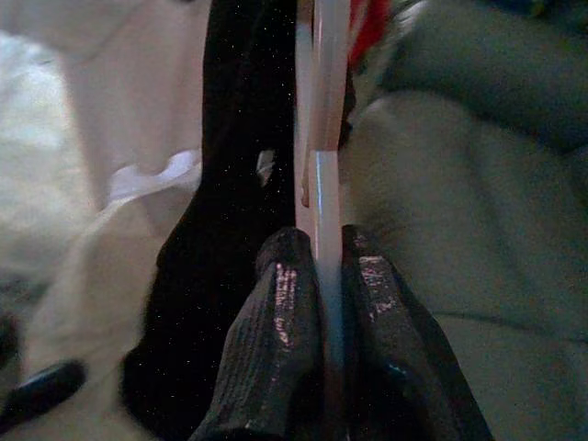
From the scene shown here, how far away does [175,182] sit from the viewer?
1.022m

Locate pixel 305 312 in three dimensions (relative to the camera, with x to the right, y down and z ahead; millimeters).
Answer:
(2, 16, 62)

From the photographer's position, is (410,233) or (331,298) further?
(410,233)

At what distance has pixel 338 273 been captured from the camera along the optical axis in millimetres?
75

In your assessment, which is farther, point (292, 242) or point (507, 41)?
point (507, 41)

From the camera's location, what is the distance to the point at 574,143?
33.67 inches

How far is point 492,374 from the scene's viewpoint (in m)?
0.415

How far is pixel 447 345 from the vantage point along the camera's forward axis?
0.062 meters

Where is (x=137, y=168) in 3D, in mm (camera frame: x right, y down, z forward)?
(-374, -120, 896)

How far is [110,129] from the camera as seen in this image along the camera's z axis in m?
0.770

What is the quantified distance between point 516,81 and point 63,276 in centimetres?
109.9

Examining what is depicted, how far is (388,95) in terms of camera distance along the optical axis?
830 millimetres

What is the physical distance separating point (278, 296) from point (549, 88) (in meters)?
1.000

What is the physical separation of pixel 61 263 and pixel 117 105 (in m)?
0.381

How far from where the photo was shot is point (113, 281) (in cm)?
82.7

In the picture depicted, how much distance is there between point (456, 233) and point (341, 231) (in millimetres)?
515

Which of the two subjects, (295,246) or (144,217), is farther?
(144,217)

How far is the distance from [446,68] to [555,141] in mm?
318

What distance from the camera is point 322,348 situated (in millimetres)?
60

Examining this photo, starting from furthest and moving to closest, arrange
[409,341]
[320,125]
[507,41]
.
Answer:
[507,41] > [320,125] > [409,341]

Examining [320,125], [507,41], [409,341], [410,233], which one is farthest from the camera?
[507,41]

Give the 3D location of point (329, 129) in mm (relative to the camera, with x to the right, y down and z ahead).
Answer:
(8, -19, 80)
